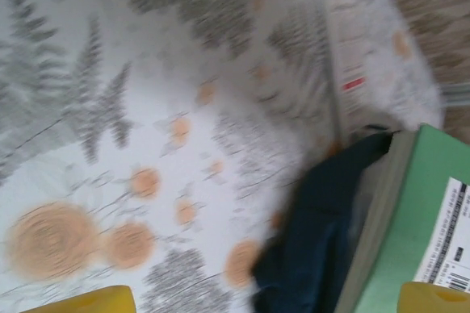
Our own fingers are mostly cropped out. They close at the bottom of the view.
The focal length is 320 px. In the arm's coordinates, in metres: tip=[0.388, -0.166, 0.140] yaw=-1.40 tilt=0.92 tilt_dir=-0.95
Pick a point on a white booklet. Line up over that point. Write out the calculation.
White booklet: pixel (348, 69)
Spot straight below the gripper: (95, 232)
Error right in the picture: about 0.282 m
Error up in the picture: about 0.136 m
Picture right, in the arm's axes = (cos(yaw), sin(yaw)) = (cos(-1.40), sin(-1.40)) = (0.170, -0.985)
Picture up, in the arm's axes = (-sin(yaw), cos(yaw)) = (0.985, 0.170)
Move = error right * picture right + error up * picture up = 0.282 * (0.170, -0.985) + 0.136 * (0.985, 0.170) = (0.182, -0.255) m
New position = tip + move = (0.388, -0.166) + (0.182, -0.255) = (0.570, -0.421) m
Length of the move = sqrt(0.182^2 + (-0.255)^2) = 0.313 m
Lined up before moving (within 0.02 m)? 0.313 >= 0.02, so no
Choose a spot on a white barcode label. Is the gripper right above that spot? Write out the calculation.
White barcode label: pixel (464, 239)
Spot straight below the gripper: (95, 232)
Error right in the picture: about 0.058 m
Error up in the picture: about 0.011 m, after correcting for the viewing angle (in raw pixels, the point is below the landing spot)
Picture right, in the arm's axes = (cos(yaw), sin(yaw)) = (cos(-1.40), sin(-1.40)) = (0.170, -0.985)
Picture up, in the arm's axes = (-sin(yaw), cos(yaw)) = (0.985, 0.170)
Move = error right * picture right + error up * picture up = 0.058 * (0.170, -0.985) + 0.011 * (0.985, 0.170) = (0.021, -0.055) m
New position = tip + move = (0.388, -0.166) + (0.021, -0.055) = (0.409, -0.221) m
Length of the move = sqrt(0.021^2 + (-0.055)^2) = 0.059 m
Lined up (within 0.02 m)? 0.059 >= 0.02, so no
